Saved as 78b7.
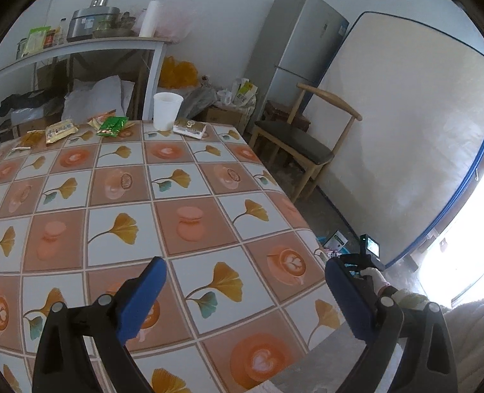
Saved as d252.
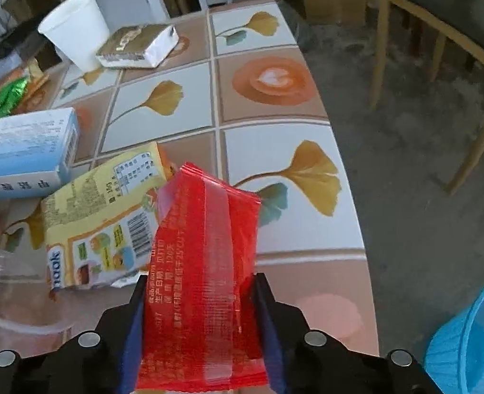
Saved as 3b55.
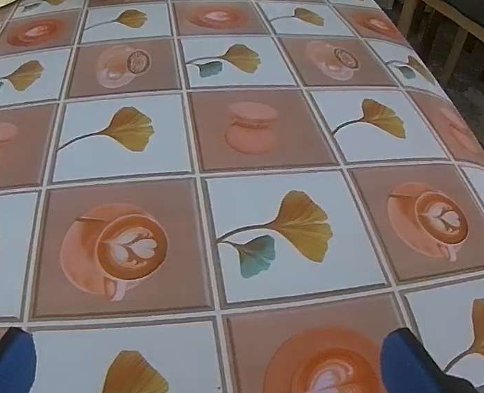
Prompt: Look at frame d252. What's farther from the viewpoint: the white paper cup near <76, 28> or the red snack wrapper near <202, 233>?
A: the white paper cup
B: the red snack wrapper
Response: A: the white paper cup

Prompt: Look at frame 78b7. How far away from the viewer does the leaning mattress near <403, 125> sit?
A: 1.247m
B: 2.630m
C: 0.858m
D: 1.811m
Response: C: 0.858m

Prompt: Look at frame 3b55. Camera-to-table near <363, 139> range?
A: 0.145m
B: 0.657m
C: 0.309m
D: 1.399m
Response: C: 0.309m

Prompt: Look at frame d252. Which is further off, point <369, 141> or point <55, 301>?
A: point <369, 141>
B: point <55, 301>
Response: A: point <369, 141>

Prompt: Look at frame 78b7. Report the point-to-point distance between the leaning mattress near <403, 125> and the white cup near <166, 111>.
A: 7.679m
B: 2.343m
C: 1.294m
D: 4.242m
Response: C: 1.294m

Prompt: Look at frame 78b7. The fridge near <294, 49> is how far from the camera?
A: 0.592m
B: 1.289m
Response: B: 1.289m

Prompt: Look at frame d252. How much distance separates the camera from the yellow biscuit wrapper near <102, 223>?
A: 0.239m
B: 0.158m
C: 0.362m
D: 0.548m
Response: B: 0.158m

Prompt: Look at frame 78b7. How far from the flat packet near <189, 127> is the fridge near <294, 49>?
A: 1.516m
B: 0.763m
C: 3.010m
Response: A: 1.516m

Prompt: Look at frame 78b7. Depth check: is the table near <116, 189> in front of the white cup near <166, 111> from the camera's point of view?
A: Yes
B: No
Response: A: Yes

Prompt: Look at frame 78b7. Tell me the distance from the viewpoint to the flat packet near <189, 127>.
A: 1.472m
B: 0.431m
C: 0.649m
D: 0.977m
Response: B: 0.431m

